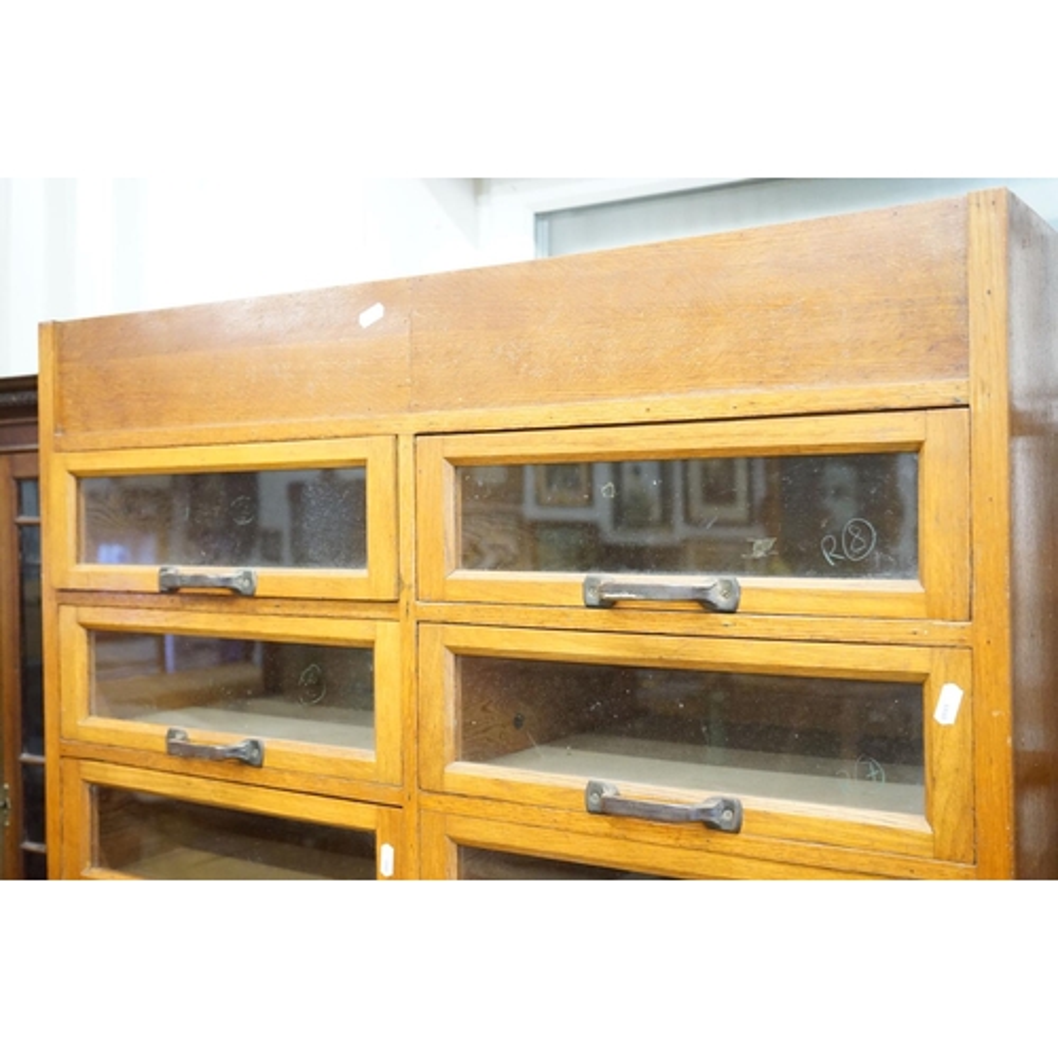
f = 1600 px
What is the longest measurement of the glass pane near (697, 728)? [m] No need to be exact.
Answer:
Roughly 0.4 metres at its longest.
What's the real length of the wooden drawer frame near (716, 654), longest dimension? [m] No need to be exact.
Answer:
Around 0.4 metres long.
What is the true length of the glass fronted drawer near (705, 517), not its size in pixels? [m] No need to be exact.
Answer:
Estimated 0.4 metres.
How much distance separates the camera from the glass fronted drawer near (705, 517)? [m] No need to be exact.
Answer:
It's 1.2 metres away.
